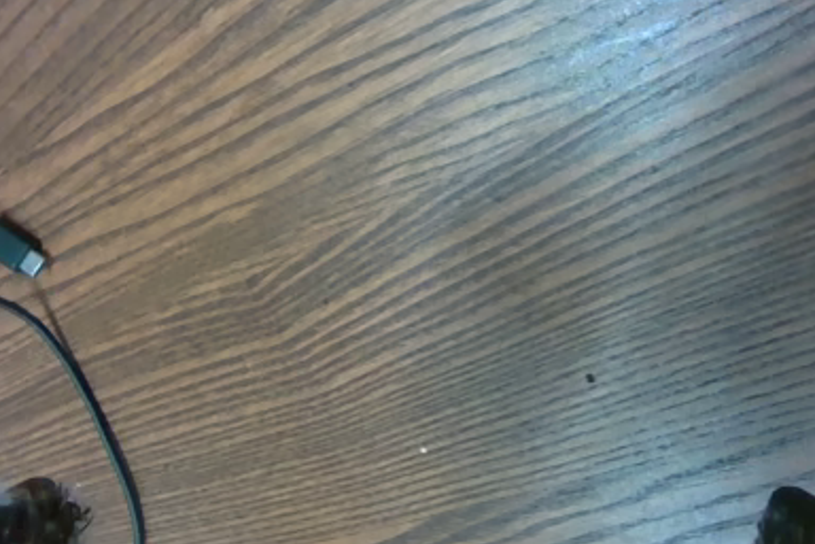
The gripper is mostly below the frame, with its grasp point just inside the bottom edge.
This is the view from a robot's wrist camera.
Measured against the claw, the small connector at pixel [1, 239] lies left.
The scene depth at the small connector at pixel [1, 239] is 24.8 centimeters.
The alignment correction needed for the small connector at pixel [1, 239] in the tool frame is 15.6 centimeters to the left and 2.3 centimeters down.
